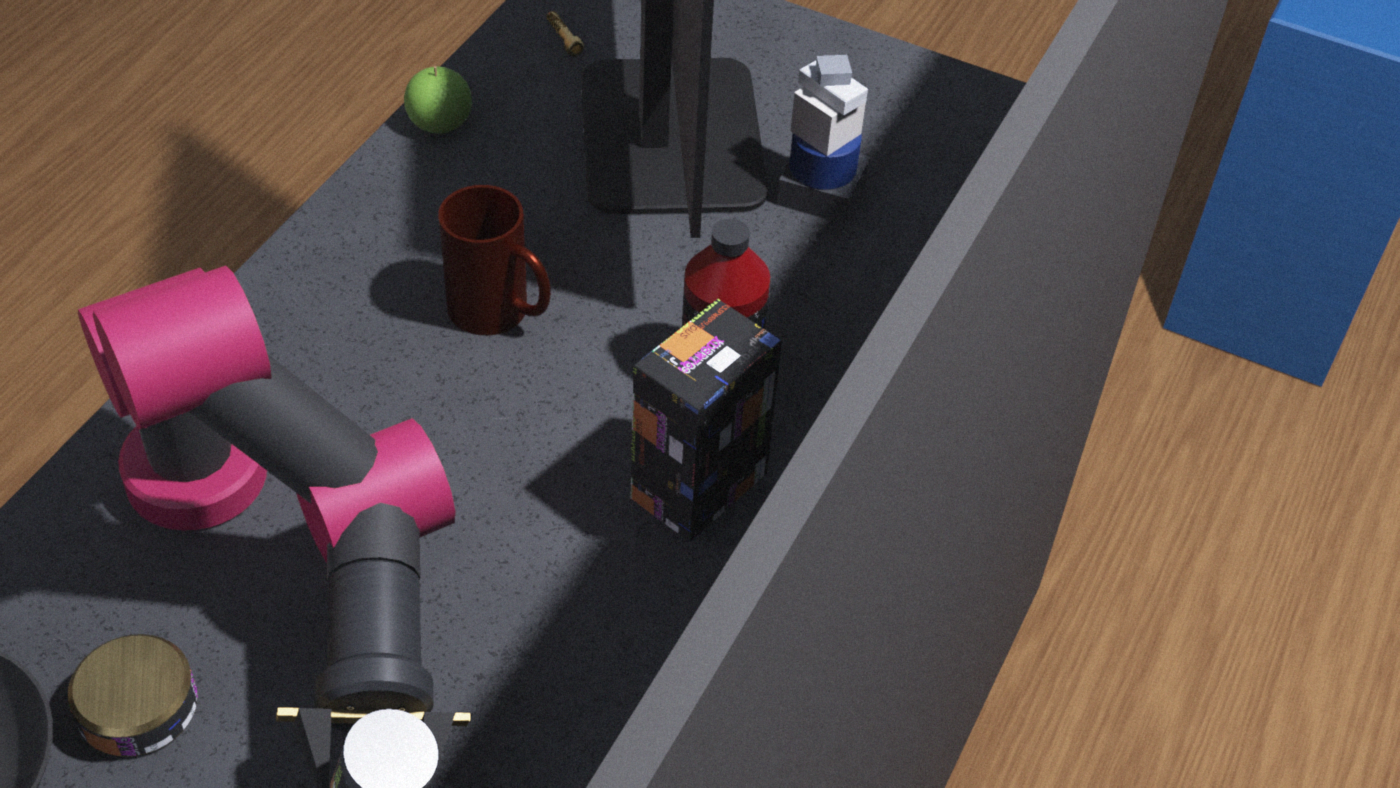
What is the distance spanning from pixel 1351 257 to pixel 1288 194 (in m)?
0.13

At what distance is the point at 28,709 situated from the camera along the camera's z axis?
124.7cm

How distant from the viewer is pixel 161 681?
1.26 m

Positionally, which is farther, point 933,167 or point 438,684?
point 933,167

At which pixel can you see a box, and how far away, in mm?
(703, 418), 1297 mm

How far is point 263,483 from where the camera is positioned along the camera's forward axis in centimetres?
141.7

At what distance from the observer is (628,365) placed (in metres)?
1.52

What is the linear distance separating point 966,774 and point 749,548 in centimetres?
150.1

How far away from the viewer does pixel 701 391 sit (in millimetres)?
1295

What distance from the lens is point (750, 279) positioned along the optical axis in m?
1.42

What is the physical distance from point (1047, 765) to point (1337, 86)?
0.94 metres

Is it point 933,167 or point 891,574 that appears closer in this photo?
point 891,574

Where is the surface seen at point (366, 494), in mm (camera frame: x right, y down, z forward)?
(-233, 70, 1244)

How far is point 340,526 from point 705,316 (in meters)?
0.32

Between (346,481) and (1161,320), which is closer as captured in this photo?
(346,481)

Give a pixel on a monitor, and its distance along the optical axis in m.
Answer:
[648, 124], 1.675 m

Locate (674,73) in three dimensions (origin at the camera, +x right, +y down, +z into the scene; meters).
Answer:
(-0.023, -0.290, 1.608)

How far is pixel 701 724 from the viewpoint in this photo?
0.72 m

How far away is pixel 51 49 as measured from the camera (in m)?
3.00
